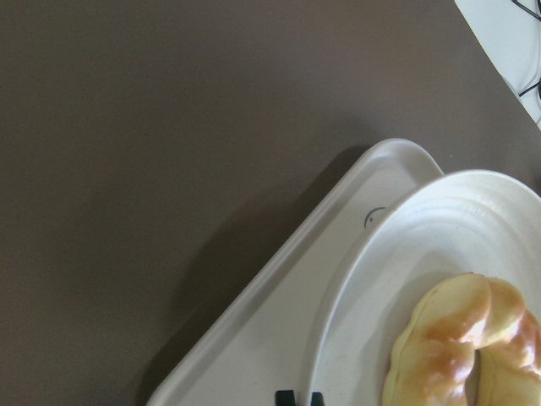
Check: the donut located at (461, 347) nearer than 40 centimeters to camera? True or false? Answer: True.
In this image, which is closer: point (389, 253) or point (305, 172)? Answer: Point (389, 253).
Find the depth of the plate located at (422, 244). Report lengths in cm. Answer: 20.4 centimeters.
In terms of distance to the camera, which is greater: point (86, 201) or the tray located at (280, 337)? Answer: The tray located at (280, 337).
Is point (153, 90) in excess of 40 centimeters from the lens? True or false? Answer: False.
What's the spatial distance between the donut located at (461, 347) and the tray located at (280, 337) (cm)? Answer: 8.5 centimeters.
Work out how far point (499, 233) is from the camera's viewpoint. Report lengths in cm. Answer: 22.1 centimeters.
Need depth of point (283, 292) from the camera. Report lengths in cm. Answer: 21.0 centimeters.
